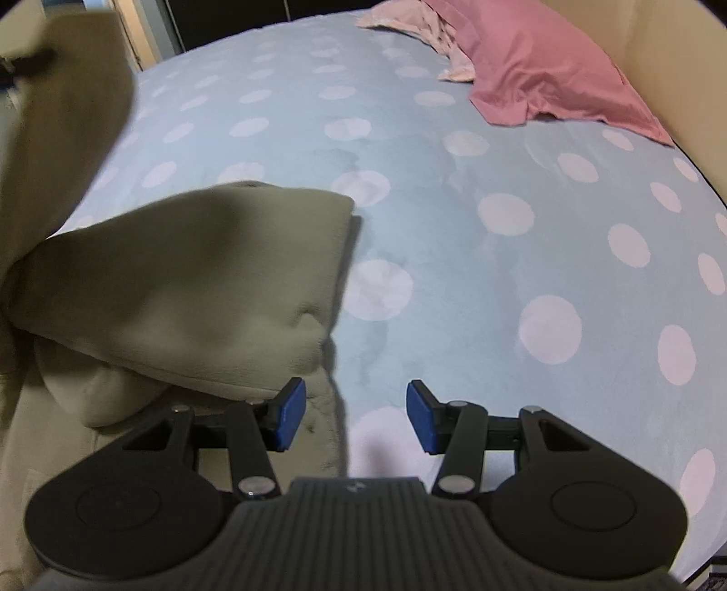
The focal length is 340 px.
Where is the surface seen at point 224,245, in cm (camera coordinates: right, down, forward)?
(-12.1, -5.4, 28.3)

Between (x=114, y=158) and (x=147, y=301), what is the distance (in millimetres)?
567

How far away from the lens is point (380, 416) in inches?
10.35

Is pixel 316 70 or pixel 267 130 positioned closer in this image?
pixel 267 130

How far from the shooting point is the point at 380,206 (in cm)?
37.8

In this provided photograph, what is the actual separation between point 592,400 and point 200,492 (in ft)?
1.02

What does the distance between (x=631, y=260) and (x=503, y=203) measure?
0.18 m

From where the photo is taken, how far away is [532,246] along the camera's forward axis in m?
0.33

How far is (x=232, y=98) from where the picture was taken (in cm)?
59.4

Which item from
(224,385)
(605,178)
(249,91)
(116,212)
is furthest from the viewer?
(249,91)

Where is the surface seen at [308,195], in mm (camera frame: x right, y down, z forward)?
(-52, -109, 321)

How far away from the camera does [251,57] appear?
0.75 m

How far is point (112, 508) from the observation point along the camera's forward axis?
0.134 ft

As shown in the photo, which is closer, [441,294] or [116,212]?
[441,294]

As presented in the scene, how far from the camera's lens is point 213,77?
703mm

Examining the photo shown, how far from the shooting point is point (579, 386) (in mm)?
253

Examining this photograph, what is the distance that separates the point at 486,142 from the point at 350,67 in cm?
39.7

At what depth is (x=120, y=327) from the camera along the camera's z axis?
0.24 metres

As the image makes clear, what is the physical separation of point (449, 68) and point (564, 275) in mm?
550

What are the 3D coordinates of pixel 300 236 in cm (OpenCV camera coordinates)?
(-5.5, -6.3, 30.2)

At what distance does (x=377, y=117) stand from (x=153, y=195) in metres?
0.38

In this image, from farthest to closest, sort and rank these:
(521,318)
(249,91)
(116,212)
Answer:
1. (249,91)
2. (116,212)
3. (521,318)

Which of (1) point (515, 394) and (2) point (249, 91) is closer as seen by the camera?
(1) point (515, 394)
